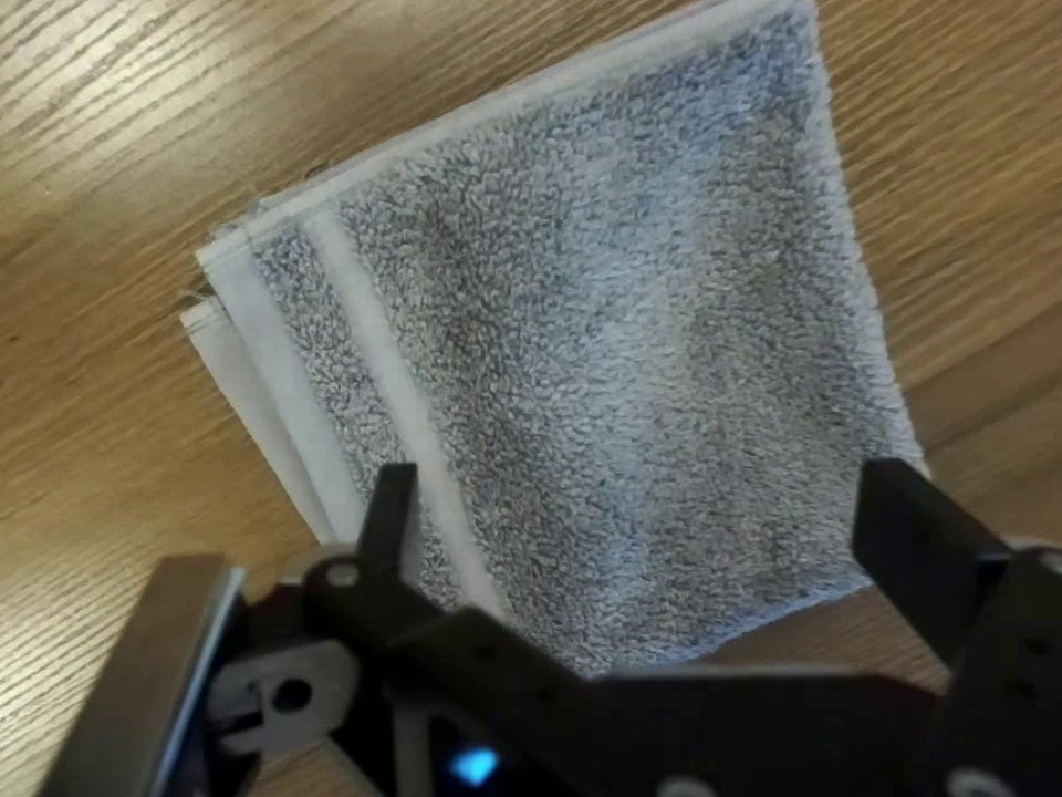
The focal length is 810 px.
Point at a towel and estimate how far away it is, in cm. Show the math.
Position in the image: (551, 306)
Opposite edges: (490, 95), (723, 641)
Apparent size = sqrt((723 - 490)^2 + (641 - 95)^2) = 594 px
True size ≈ 17.3 cm
Depth = focal length * true size / apparent size = 810 * 17.3 / 594 = 23.6 cm
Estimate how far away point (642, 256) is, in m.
0.219
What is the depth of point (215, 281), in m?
0.218
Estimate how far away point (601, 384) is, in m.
0.229
